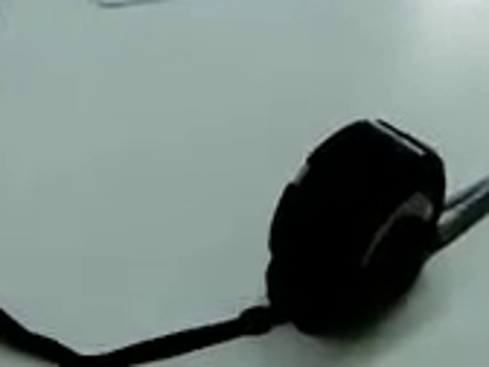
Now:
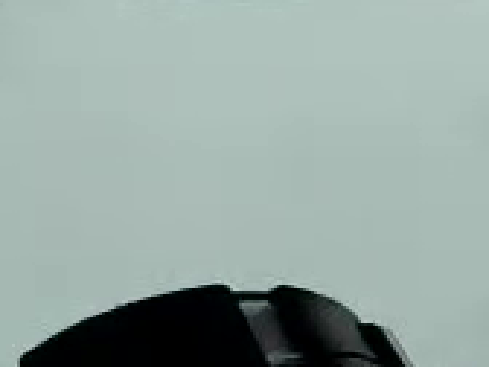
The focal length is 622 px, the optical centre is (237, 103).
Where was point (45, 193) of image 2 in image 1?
[137, 141]
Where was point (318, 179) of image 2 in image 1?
[287, 110]
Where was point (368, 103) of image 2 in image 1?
[294, 64]
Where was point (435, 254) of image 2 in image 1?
hidden
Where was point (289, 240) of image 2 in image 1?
[290, 143]
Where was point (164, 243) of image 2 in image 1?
[225, 154]
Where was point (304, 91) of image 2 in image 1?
[251, 61]
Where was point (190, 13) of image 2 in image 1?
[144, 16]
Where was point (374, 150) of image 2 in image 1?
[310, 90]
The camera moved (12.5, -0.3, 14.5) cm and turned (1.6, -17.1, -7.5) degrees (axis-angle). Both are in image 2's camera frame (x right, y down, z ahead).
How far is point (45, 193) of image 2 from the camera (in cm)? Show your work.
Match in image 1: (137, 141)
Lens distortion: too large to triangulate
Estimated depth ~ 23.7 cm
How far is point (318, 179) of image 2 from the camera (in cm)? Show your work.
Match in image 1: (287, 110)
Lens distortion: small
Without the rotation = (287, 110) rotated by (-1.6, 17.1, 7.5) degrees = (481, 148)
Disparity in x = 481 - 318 = 163 px
Pixels from centre = 481 - 237 = 244 px
Depth = (focal length * move right - pixels from centre * move ahead) / disparity = (622 * 12.5 - 244 * 14.5) / 163 = (7775 - 3538) / 163 = 4237 / 163 = 26.0 cm
